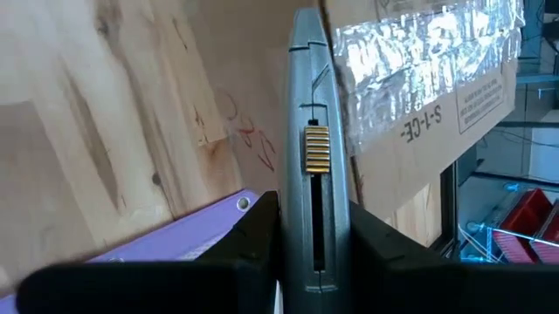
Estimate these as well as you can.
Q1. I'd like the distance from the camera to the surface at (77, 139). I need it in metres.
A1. ~0.175 meters

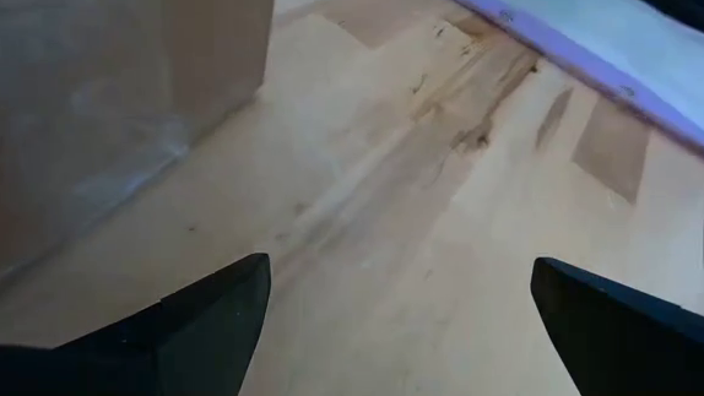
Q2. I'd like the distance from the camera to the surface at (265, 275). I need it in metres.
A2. ~0.102 meters

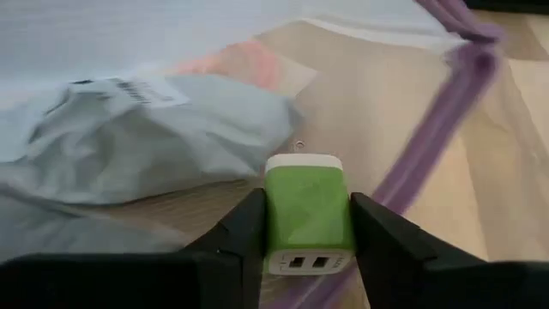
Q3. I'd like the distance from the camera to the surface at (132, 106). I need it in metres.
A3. ~0.122 meters

